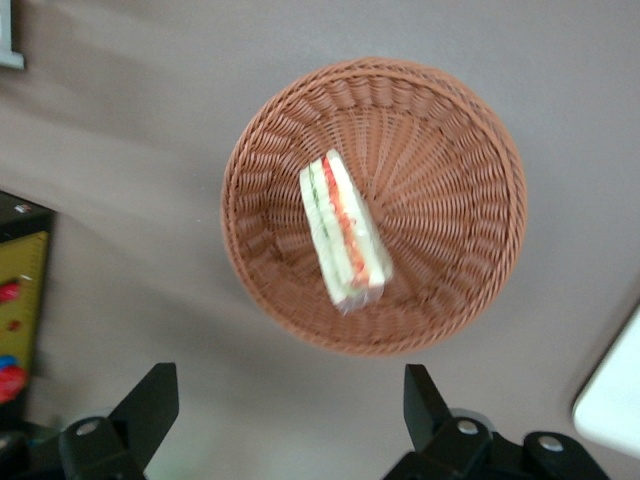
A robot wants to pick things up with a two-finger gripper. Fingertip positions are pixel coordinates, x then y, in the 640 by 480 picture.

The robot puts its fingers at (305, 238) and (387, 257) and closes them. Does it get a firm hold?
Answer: No

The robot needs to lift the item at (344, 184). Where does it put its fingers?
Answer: [[301, 264], [393, 229]]

